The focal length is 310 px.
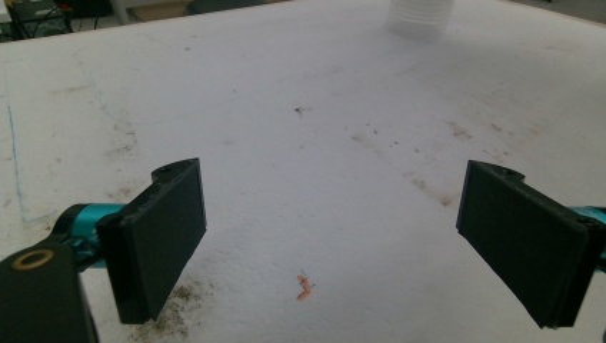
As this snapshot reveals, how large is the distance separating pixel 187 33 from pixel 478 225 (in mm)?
348

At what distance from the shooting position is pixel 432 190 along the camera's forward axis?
17.8 centimetres

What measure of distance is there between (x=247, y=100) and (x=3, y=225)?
159 millimetres

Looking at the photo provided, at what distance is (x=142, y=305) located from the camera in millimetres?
67

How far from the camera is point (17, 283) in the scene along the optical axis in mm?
54

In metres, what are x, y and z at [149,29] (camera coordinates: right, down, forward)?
(-0.172, -0.160, 0.345)

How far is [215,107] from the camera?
231 mm

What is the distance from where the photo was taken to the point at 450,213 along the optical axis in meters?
0.166

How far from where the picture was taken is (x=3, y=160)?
0.587ft

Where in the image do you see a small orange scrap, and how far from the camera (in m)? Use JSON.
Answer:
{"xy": [305, 286], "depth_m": 0.132}

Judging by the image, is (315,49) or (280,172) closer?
(280,172)

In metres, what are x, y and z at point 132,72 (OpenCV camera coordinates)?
(-0.149, -0.087, 0.268)

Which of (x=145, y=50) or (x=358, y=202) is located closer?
(x=358, y=202)

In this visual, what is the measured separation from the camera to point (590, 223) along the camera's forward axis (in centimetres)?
6.2

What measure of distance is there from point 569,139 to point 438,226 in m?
0.149

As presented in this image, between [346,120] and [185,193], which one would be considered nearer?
[185,193]

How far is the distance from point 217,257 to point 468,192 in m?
0.105

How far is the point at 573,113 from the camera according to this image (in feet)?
0.823
